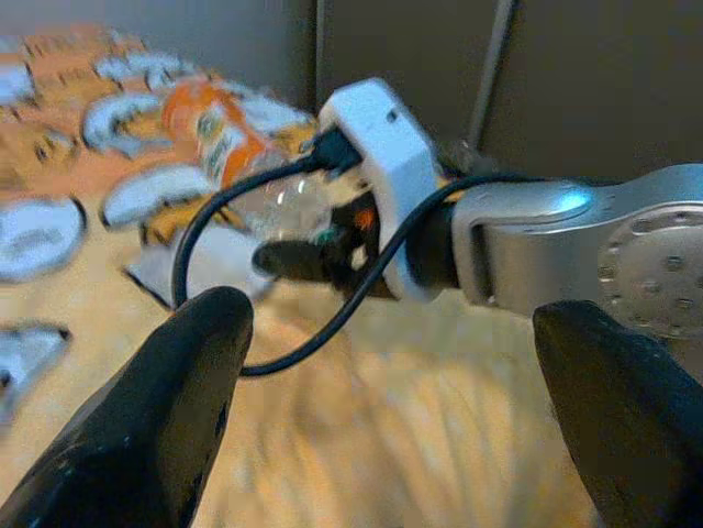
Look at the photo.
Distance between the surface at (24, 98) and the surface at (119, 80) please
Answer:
5.2 inches
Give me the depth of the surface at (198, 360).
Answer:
2.9 inches
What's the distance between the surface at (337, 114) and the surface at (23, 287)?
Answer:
11.1 inches
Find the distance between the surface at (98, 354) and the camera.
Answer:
11.2 inches
